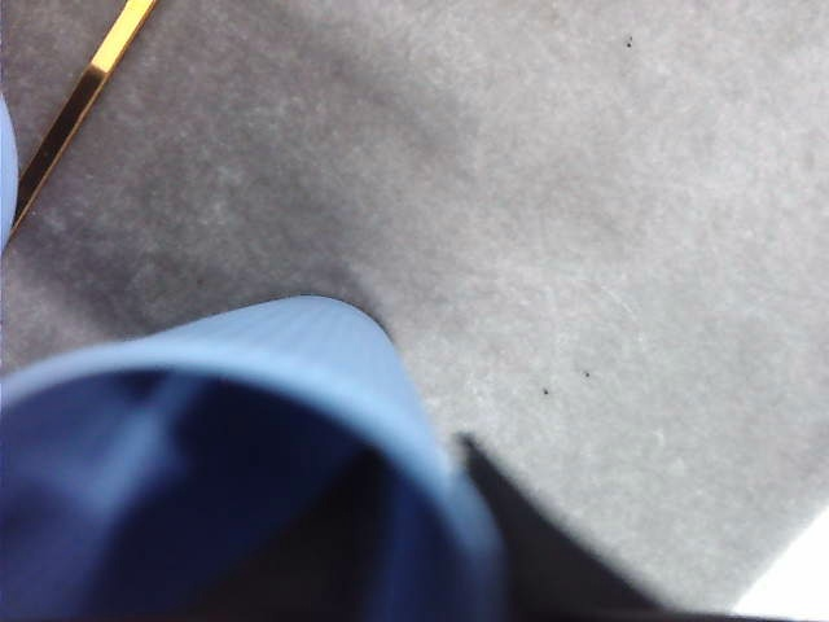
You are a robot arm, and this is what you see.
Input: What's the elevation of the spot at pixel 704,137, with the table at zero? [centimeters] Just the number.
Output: 0.0
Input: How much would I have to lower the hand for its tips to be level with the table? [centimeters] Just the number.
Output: 6.2
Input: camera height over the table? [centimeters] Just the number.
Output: 17.7
